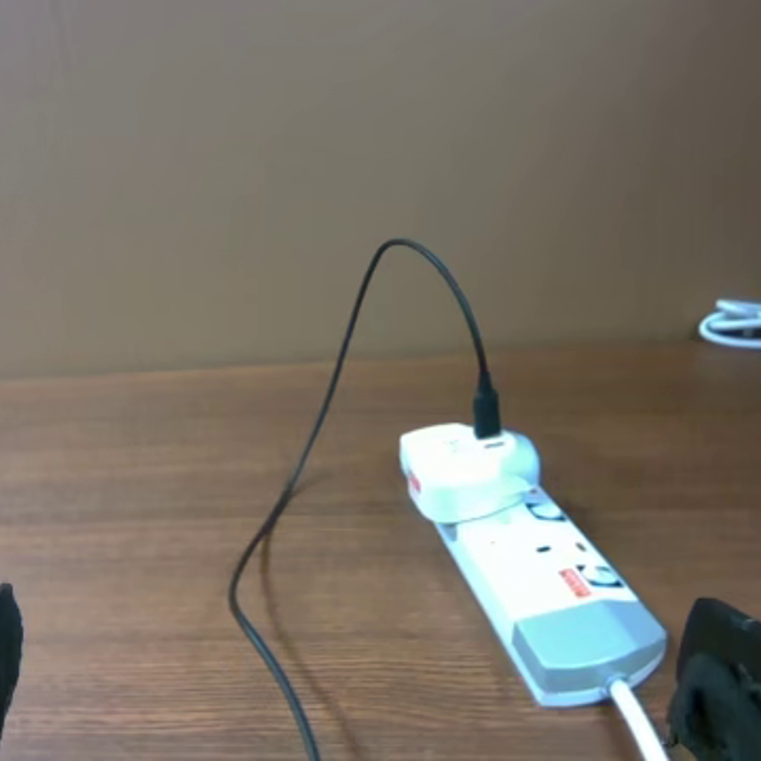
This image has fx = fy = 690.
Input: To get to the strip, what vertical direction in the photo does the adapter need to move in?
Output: down
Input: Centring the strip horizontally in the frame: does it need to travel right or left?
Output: left
